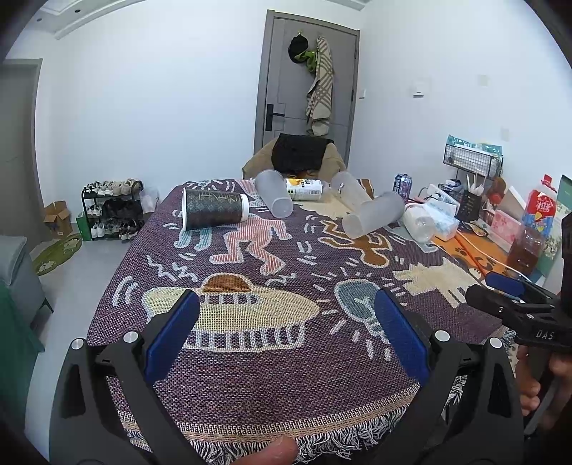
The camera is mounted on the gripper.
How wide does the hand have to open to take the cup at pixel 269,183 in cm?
About 6.6 cm, judging by the image.
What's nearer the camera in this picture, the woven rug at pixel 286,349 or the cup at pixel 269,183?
The woven rug sits closer.
